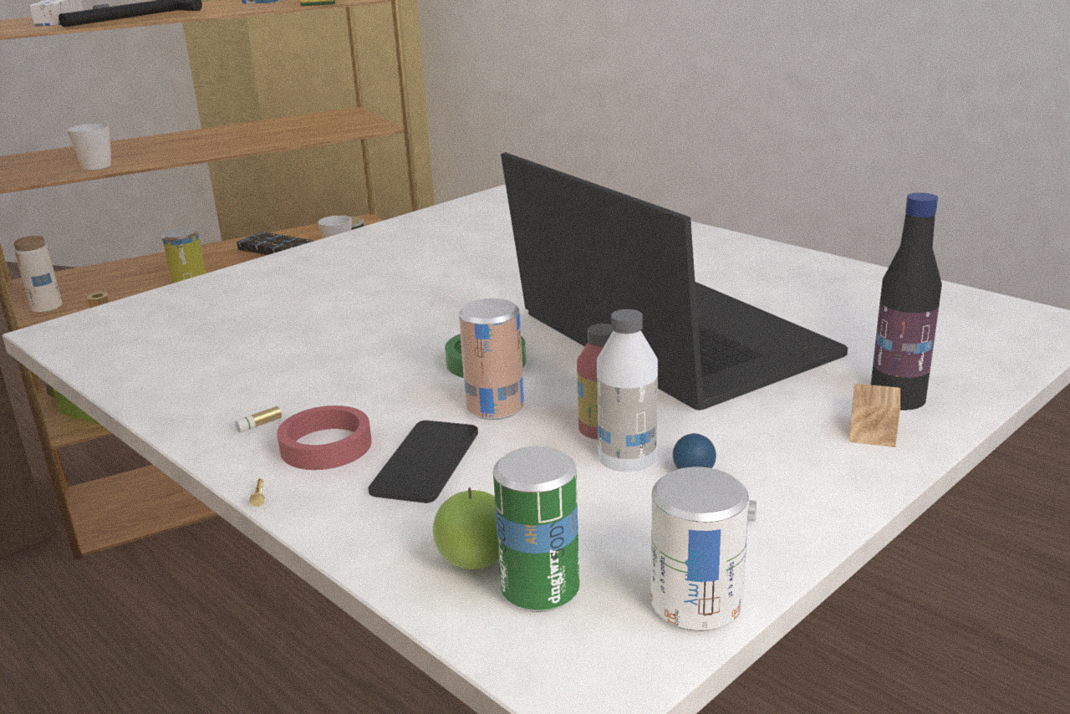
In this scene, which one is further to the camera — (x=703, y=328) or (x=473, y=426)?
(x=703, y=328)

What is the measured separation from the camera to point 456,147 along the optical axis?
10.881 ft

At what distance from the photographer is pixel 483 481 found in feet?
3.310

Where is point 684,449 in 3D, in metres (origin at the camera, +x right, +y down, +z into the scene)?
(0.144, 0.089, 0.980)

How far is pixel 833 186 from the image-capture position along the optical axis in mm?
3011

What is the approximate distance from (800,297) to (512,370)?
50.9 cm

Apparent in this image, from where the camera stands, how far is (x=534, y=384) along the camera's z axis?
1199 millimetres

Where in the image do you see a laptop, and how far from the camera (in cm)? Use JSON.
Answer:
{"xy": [650, 272], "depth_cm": 109.6}

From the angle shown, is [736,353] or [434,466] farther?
[736,353]

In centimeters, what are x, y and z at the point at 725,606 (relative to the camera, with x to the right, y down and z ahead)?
(14.8, 19.4, 78.5)

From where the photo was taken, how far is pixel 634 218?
108.3cm

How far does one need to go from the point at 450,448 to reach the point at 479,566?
0.214m

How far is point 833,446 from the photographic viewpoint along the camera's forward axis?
1041mm

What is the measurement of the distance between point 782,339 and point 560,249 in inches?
11.67

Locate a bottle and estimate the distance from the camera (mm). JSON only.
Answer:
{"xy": [909, 308], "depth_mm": 1055}

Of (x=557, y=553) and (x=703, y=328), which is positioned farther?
(x=703, y=328)

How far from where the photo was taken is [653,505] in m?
0.778

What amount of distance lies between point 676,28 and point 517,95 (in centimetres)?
54.0

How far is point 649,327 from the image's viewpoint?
1138 mm
